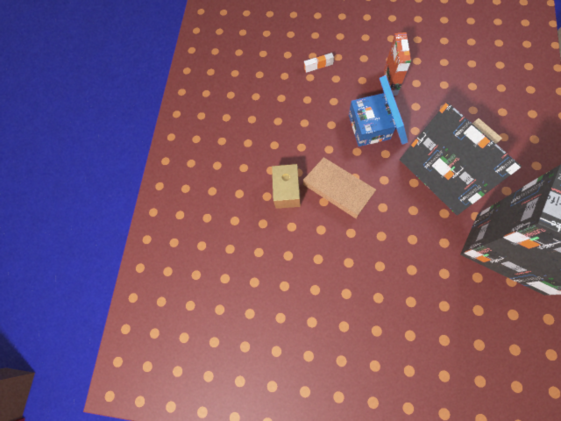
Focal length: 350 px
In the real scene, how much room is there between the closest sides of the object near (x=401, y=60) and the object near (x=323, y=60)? 12 centimetres
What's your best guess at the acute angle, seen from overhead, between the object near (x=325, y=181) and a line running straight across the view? 36 degrees
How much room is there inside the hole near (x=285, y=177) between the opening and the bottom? 1 centimetre
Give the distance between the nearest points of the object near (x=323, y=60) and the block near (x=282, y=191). 25 centimetres
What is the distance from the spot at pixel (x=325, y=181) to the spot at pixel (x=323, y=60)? 29 centimetres
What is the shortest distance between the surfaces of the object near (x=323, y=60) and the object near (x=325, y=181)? 22 centimetres
